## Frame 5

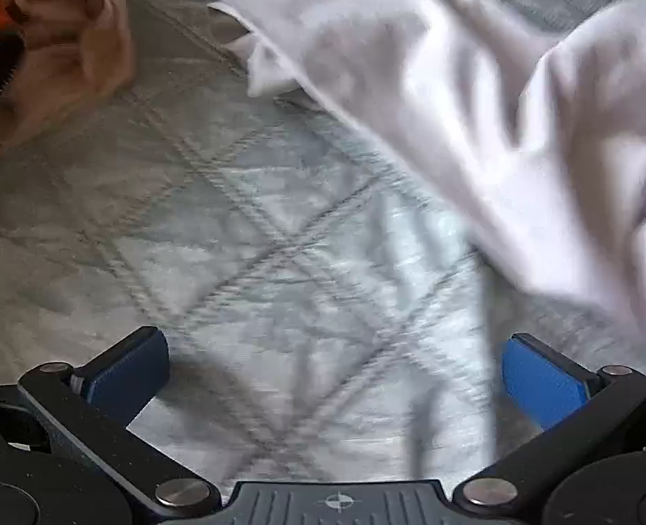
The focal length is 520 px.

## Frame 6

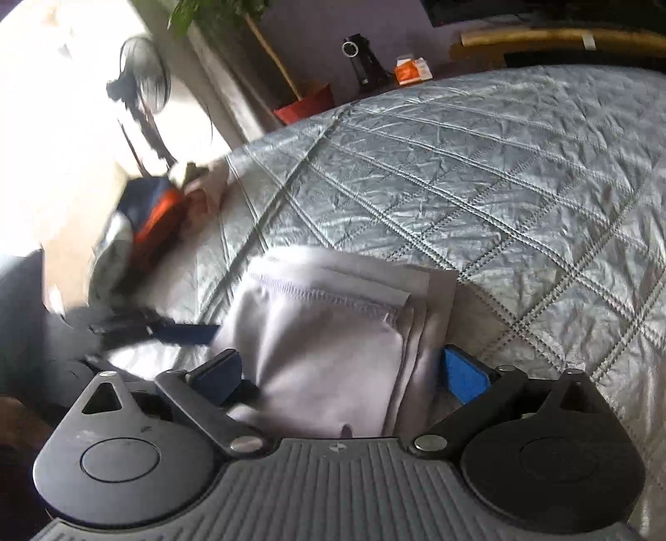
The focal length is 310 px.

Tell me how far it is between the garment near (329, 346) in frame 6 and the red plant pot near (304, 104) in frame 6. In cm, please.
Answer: 111.2 cm
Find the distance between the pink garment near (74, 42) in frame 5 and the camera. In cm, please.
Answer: 20.8 cm
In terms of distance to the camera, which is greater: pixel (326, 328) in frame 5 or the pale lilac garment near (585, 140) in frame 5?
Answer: the pale lilac garment near (585, 140) in frame 5
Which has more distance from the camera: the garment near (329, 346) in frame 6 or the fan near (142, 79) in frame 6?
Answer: the fan
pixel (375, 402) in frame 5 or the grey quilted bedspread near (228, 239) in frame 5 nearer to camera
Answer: pixel (375, 402) in frame 5
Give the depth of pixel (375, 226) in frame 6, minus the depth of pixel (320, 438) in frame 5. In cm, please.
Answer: 10.5 cm
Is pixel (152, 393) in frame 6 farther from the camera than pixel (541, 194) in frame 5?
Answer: no
